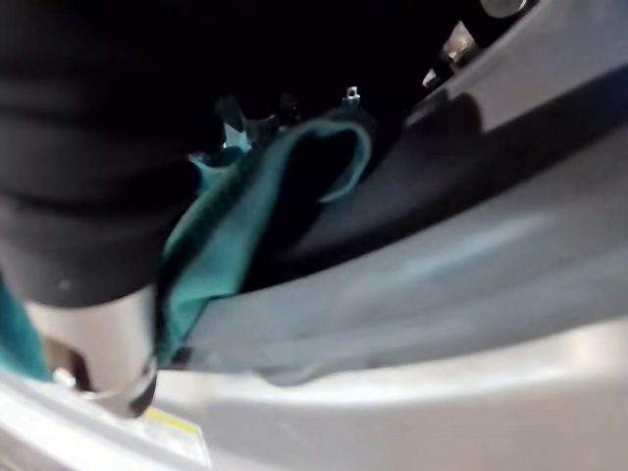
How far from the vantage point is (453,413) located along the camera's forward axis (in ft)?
0.364

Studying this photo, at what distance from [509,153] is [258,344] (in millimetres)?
120

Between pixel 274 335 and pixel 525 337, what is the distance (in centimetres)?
8.4

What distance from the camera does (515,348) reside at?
0.325ft

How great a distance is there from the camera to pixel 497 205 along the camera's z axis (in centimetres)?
11.3

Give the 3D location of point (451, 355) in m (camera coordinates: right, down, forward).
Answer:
(0.045, 0.032, 0.096)

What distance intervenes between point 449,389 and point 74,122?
0.120 meters

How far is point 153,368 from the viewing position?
10.5 centimetres

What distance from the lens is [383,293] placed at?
98 millimetres

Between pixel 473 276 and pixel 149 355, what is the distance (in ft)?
0.349

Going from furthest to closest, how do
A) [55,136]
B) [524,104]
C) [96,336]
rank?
[524,104] > [96,336] > [55,136]

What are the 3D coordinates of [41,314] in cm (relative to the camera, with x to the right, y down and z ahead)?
(-6.8, 1.6, 7.9)

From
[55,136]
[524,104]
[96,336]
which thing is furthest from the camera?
[524,104]

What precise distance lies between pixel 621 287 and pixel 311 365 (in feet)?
0.334

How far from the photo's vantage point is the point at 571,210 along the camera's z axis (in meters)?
0.101

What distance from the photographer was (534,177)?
10.9 cm

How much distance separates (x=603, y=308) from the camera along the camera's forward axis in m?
0.099

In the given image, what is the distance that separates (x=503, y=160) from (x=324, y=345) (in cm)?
9.8

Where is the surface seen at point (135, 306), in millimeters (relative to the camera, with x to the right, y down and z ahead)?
(-49, 15, 89)

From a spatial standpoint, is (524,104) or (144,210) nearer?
(144,210)

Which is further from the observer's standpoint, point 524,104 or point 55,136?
point 524,104

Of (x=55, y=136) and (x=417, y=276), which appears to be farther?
(x=417, y=276)

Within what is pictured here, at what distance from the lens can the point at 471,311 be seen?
0.300ft
